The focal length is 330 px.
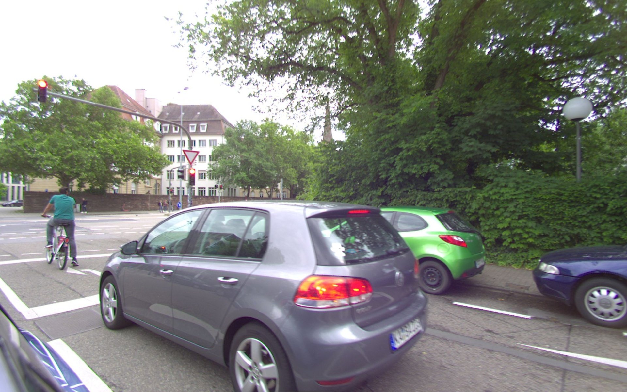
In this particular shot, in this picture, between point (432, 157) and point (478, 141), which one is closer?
point (478, 141)

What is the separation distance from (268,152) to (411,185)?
59.2 meters

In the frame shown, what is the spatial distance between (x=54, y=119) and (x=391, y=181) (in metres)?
48.5

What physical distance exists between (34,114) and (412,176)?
46.3 meters

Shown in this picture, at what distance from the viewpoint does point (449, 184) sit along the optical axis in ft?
28.6

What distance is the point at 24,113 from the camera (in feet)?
123

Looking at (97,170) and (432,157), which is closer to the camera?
(432,157)

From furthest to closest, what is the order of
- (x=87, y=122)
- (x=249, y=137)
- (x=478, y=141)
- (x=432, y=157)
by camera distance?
(x=249, y=137), (x=87, y=122), (x=432, y=157), (x=478, y=141)

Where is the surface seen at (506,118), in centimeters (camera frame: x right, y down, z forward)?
(522, -195, 861)

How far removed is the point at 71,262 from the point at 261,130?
194 ft

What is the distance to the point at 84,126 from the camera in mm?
39323

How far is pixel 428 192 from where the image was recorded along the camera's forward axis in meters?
9.27

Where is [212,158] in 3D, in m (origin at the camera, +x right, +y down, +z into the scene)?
(-18.80, -6.83, 63.68)

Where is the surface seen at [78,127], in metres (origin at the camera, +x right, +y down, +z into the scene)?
(-27.24, -7.76, 38.62)

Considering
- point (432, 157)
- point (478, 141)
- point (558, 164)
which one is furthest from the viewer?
point (558, 164)

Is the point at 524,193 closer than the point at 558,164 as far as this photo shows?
Yes

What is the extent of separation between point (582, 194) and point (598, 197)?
0.27 m

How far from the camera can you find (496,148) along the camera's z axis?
8.40 meters

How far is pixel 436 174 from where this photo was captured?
31.5ft

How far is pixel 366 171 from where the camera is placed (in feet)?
37.1

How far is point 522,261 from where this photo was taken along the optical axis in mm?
7706

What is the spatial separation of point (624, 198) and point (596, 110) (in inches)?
86.6

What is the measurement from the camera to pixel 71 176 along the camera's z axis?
34.6 m
